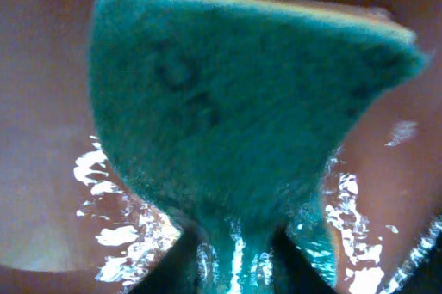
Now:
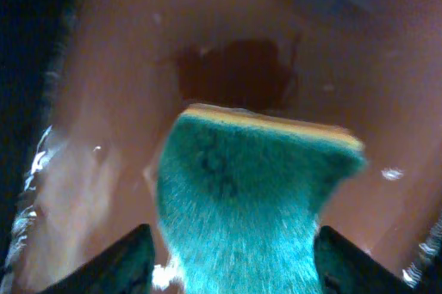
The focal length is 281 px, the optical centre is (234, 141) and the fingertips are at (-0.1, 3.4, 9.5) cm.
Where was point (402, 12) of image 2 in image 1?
out of view
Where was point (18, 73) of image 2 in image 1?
out of view
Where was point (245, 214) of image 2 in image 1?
[236, 155]
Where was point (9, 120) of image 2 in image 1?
out of view
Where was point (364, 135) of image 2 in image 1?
[408, 21]
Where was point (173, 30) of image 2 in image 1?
out of view
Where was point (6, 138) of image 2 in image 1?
out of view
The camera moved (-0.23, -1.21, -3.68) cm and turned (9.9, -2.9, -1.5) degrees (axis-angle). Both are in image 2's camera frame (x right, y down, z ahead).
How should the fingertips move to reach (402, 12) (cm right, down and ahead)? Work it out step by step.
In image 1: out of view, so can't triangulate
Depth by eye: about 10.0 cm
Right of the camera: about 6.1 cm
Down from the camera: about -4.7 cm
Offset = (right, down, depth) - fingertips = (6.1, -4.7, 10.0) - (-0.1, 3.4, 9.5) = (6.2, -8.1, 0.5) cm
Between the fingers? no
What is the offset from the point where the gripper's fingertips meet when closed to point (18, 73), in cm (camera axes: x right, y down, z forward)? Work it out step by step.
In image 1: out of view, so can't triangulate
Depth by eye: about 9.2 cm
Right of the camera = (x - centre x) * depth / focal length = (18 - 234) * 9.2 / 281 = -7.1 cm
Down from the camera = (y - centre y) * depth / focal length = (73 - 141) * 9.2 / 281 = -2.2 cm
Offset = (right, down, depth) - fingertips = (-7.1, -2.2, 9.2) - (-0.1, 3.4, 9.5) = (-7.0, -5.6, -0.3) cm
Between the fingers? no
